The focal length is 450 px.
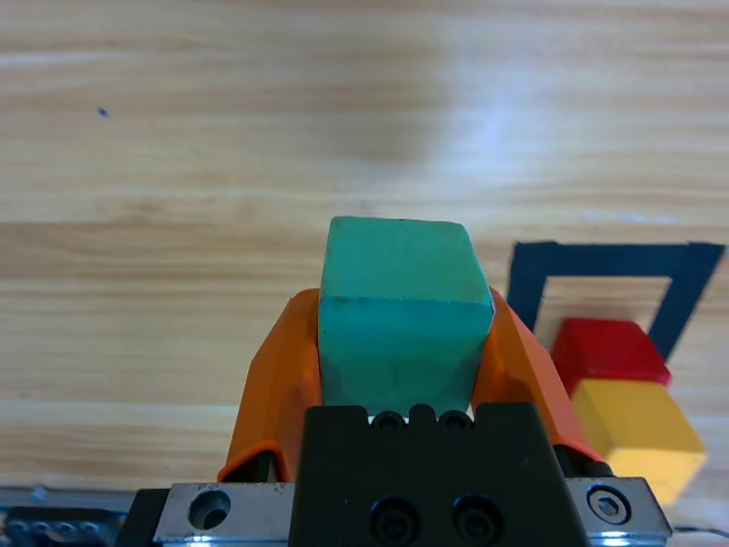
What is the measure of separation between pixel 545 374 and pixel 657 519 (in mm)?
37

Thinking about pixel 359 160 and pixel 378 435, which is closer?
pixel 378 435

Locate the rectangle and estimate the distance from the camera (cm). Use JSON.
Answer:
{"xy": [534, 279], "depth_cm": 23.3}

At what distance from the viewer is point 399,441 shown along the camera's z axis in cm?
7.2

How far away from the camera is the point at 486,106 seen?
0.185 metres

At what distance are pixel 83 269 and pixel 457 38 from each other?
22.1cm

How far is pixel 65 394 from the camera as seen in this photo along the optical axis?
30.5cm

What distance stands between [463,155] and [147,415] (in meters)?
0.273

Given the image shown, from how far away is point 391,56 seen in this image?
0.176m

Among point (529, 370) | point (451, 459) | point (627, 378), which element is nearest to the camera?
point (451, 459)

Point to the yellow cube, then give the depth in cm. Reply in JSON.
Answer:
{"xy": [638, 431], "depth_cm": 18.9}

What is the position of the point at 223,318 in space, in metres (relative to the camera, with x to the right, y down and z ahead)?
(-0.081, 0.024, 0.259)

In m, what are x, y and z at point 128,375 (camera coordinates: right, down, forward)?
(-0.154, 0.064, 0.291)

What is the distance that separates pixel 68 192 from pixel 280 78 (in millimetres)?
122

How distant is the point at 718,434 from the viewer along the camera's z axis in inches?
11.58

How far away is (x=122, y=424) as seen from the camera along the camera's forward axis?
0.320m

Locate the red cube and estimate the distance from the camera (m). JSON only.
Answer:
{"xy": [606, 350], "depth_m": 0.225}

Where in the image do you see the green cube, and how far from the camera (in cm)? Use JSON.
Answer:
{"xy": [395, 313], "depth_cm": 10.6}

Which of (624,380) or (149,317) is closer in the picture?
(624,380)

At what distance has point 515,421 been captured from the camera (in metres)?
0.075

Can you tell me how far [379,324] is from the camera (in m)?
0.107
